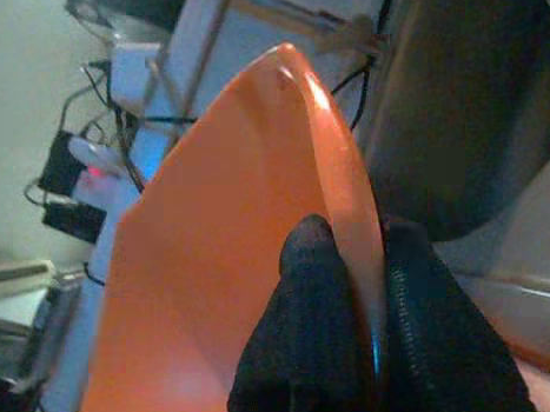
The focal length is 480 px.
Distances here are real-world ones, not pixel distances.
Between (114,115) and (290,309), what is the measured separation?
0.532 metres

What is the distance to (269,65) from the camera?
0.428 feet

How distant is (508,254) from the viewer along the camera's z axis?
156 mm

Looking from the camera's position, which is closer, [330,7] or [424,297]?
[424,297]

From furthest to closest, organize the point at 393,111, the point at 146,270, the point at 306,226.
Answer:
the point at 393,111 > the point at 146,270 > the point at 306,226

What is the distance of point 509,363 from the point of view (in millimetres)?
61

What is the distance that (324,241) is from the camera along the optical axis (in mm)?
79

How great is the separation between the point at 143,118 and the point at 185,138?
1.286 ft

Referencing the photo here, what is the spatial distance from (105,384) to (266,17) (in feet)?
1.505

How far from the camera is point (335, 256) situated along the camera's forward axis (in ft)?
0.250

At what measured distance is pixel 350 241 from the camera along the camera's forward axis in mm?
79

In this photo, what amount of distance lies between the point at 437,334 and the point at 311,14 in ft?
1.709

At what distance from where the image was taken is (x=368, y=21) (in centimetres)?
49.9

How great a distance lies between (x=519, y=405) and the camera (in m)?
0.058

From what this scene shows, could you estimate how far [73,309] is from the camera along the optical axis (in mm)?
537

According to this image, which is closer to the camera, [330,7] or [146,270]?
[146,270]

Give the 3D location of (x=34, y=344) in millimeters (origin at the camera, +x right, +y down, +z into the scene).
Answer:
(-253, 147, 527)

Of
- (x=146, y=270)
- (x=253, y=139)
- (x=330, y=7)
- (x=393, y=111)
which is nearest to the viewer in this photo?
(x=253, y=139)

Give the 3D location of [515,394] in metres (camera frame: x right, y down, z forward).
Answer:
(0.031, 0.024, 0.059)

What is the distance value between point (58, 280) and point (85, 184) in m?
0.125

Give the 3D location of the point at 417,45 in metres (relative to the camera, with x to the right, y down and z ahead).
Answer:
(0.147, -0.166, 0.484)

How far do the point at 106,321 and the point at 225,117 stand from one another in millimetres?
132

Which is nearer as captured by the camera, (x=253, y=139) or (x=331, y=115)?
(x=331, y=115)
